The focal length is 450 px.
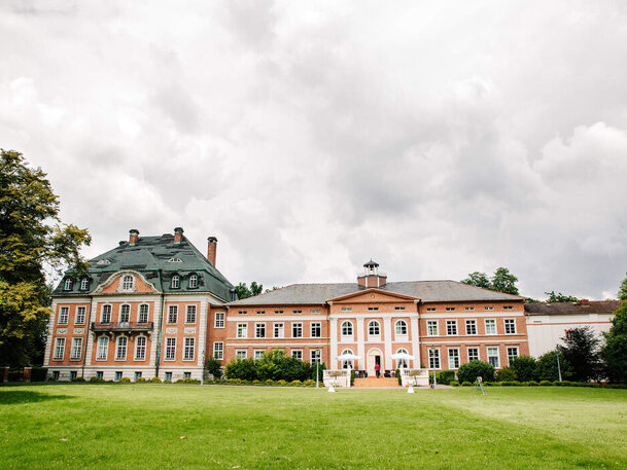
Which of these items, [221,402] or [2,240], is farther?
[2,240]

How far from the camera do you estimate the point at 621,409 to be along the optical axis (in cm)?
1739

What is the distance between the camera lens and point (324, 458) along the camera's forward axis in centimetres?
898

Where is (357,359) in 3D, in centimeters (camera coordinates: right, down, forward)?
(439, 1236, 4445)

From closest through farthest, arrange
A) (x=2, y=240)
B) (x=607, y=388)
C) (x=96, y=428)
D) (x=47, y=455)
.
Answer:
1. (x=47, y=455)
2. (x=96, y=428)
3. (x=2, y=240)
4. (x=607, y=388)

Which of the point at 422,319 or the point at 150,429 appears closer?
the point at 150,429

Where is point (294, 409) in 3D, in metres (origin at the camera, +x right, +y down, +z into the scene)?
(-0.65, 6.14, 15.75)

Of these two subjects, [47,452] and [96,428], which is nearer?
[47,452]

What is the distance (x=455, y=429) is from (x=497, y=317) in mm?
36454

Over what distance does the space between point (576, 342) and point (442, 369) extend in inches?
481

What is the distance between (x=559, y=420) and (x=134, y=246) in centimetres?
4915

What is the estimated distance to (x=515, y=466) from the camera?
333 inches

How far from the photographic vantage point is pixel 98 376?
4628cm

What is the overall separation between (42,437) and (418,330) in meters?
39.6

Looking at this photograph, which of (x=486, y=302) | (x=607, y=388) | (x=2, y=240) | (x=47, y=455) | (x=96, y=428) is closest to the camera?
(x=47, y=455)

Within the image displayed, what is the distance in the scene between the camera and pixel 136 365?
46176 mm

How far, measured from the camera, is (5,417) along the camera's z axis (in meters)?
12.6

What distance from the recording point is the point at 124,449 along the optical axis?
941 cm

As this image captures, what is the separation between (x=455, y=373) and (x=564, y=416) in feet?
94.3

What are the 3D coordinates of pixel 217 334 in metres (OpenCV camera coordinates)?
(-10.15, 10.62, 47.80)

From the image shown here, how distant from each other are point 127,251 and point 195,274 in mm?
9949

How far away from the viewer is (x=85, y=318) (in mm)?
48534

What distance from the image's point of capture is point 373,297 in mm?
46303
